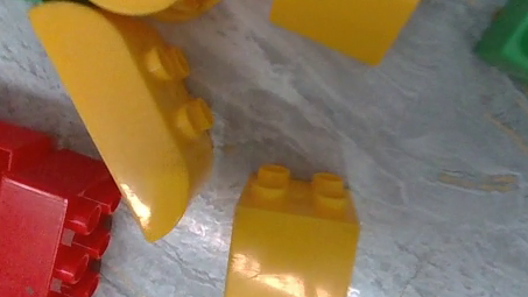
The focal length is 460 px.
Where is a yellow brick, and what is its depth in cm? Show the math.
Pixel: (288, 266)
Endpoints: (230, 248), (353, 268)
Size in the image = √((353 − 230)² + (268 − 248)²) = 125 px
Real size ≈ 3.1 cm
Depth = focal length × real size ÷ size in the image = 460 × 3.1 ÷ 125 = 11.4 cm
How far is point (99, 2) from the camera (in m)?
0.10
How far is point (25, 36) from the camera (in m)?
0.14
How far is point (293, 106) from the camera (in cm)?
13.7
